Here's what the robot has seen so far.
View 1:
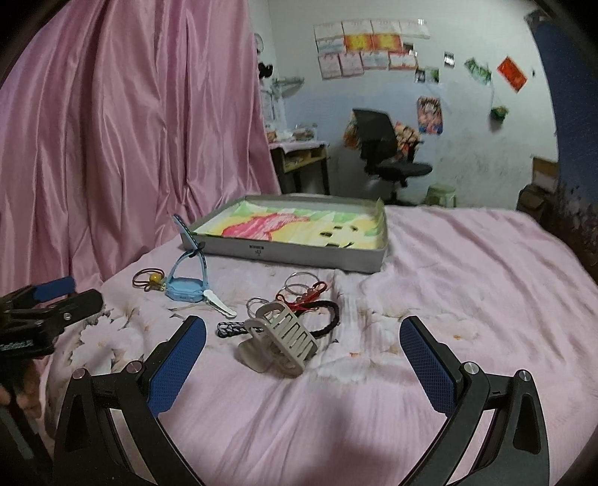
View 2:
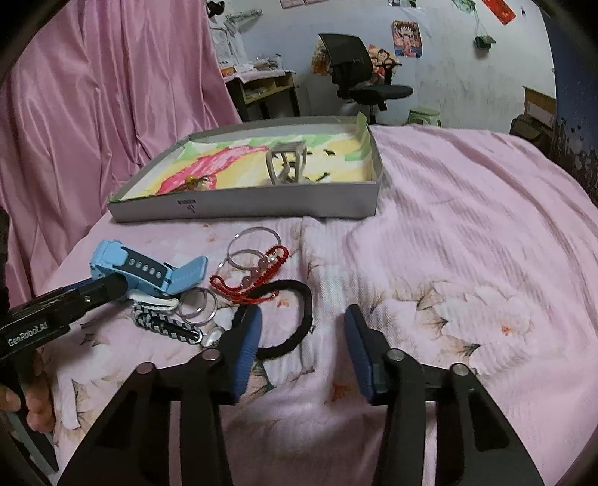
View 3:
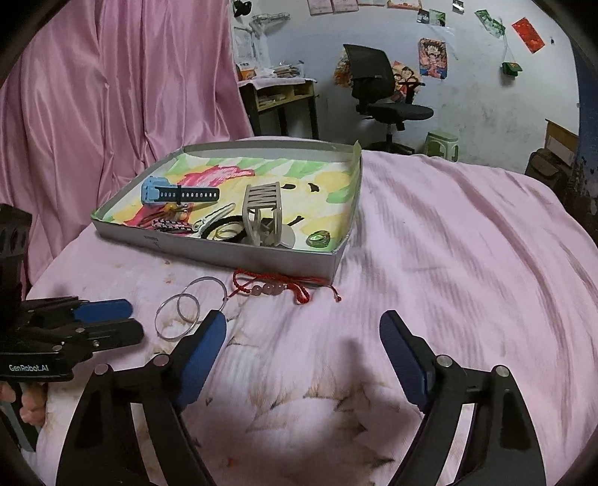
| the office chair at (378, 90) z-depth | 125.6 centimetres |
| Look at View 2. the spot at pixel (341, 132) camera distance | 35.3 centimetres |
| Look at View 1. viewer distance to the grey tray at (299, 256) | 32.2 centimetres |
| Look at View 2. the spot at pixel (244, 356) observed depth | 8.0 centimetres |
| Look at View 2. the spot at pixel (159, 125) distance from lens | 68.4 centimetres |
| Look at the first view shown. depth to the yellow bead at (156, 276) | 27.6 centimetres |
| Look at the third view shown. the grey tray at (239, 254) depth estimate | 17.5 centimetres |
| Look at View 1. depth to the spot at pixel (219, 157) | 99.7 centimetres |
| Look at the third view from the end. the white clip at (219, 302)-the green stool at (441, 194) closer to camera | the white clip |
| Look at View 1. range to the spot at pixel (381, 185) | 205.5 centimetres |
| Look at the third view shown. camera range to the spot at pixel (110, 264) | 19.7 centimetres |
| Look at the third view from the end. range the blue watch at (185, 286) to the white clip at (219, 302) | 5.2 centimetres |
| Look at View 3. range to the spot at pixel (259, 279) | 17.9 centimetres |
